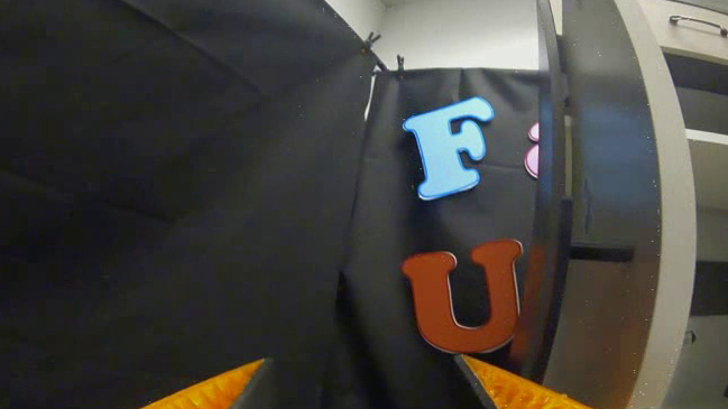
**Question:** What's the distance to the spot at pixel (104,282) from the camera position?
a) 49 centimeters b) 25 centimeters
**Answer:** a) 49 centimeters

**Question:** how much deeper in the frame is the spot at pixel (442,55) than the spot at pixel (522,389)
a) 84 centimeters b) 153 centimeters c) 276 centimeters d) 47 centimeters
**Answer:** b) 153 centimeters

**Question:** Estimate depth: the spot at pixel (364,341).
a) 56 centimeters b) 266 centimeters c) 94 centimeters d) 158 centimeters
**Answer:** c) 94 centimeters

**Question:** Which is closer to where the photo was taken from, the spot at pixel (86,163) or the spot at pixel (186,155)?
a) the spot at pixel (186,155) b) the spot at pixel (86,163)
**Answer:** b) the spot at pixel (86,163)

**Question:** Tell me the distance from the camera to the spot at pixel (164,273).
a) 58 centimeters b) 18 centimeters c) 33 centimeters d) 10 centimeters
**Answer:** a) 58 centimeters

